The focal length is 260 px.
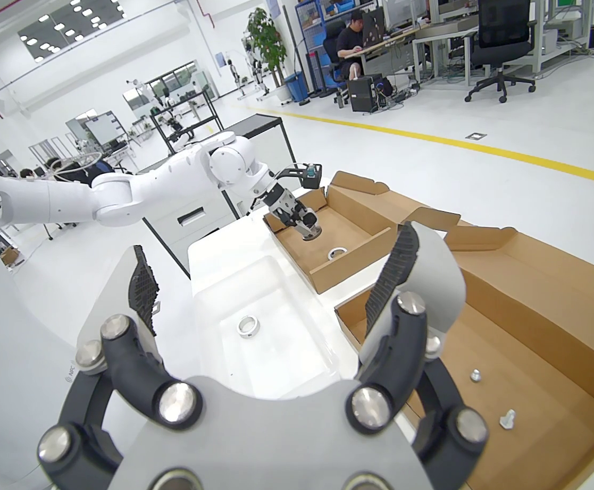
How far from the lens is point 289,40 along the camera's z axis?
179.41 inches

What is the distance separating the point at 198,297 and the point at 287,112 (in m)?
5.07

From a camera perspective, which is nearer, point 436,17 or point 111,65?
point 436,17

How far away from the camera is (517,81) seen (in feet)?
9.20

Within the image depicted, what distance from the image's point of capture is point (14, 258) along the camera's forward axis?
11.908 feet

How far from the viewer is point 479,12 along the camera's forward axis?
244.4 cm

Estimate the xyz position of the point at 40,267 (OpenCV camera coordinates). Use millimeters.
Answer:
(-3730, 335, 3332)

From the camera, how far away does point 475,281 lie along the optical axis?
1.385 feet

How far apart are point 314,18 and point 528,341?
5792 mm

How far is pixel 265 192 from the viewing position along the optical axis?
1.865 feet

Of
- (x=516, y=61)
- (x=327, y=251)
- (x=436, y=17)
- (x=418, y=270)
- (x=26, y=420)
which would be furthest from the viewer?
(x=436, y=17)

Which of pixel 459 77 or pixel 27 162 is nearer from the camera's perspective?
pixel 459 77

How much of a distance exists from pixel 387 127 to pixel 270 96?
363.3 centimetres

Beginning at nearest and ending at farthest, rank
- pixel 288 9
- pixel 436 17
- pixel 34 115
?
pixel 436 17 < pixel 288 9 < pixel 34 115

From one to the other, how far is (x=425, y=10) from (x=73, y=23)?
6.60m

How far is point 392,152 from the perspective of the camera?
98.50 inches

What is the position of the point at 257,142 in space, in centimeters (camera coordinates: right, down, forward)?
(-18.0, -44.0, 107.4)

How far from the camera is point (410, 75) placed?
12.928ft

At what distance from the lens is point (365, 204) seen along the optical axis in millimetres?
689

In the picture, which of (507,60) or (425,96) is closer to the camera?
(507,60)

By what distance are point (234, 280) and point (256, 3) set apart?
688.1 centimetres

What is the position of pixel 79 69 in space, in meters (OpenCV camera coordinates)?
(-4.608, -3.718, 4.662)

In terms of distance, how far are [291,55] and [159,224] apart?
16.891 feet
